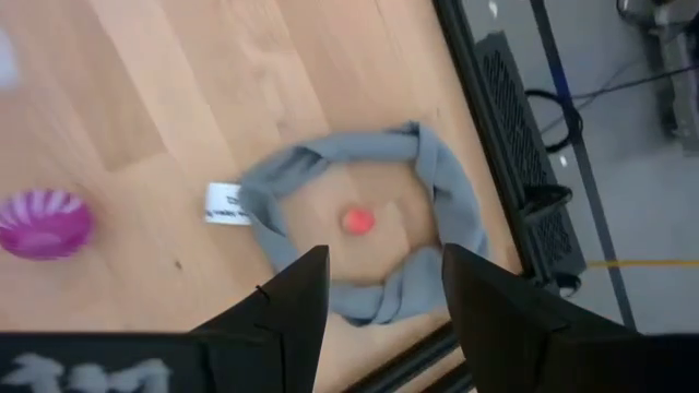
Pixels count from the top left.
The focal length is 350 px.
which way does the pink fruit @ (45, 214) need to move to get to the white label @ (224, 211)? left or right?
Answer: right
Would a 100 millimeters advance of the gripper leave its fingertips short of the spot where they're even with the pink fruit @ (45, 214)?
Answer: Yes.
